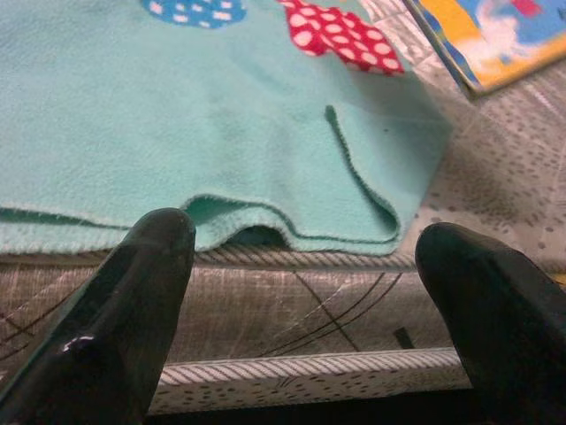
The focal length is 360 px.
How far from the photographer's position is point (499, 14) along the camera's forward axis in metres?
0.204

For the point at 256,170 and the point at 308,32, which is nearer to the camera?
the point at 256,170

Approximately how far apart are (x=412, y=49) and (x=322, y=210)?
0.381 m

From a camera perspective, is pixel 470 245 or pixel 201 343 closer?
pixel 470 245

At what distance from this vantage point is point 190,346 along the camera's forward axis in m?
0.181

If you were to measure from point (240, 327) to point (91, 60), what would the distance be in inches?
7.69

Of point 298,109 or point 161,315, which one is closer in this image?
point 161,315

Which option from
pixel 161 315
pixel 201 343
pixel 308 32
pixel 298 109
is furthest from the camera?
pixel 308 32

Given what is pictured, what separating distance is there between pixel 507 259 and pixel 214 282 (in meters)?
0.127

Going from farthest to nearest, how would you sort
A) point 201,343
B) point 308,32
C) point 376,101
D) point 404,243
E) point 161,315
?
point 308,32 > point 376,101 > point 404,243 > point 201,343 > point 161,315

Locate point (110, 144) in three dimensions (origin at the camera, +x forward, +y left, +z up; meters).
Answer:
(0.188, 0.092, 0.035)

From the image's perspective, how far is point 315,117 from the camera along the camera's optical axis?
0.271 metres

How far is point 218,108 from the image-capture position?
0.784ft

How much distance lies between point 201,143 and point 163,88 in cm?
6.0

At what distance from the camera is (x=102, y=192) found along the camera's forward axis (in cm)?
16.6

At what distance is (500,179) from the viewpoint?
1.007ft

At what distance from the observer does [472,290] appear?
77 mm

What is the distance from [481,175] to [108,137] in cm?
28.2

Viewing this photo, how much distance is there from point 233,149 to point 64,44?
138 millimetres

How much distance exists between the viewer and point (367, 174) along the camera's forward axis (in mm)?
239

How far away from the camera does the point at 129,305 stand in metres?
0.062

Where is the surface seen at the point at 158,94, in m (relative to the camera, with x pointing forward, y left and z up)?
(0.230, 0.081, 0.076)

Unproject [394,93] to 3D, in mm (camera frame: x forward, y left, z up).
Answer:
(350, -108, 116)
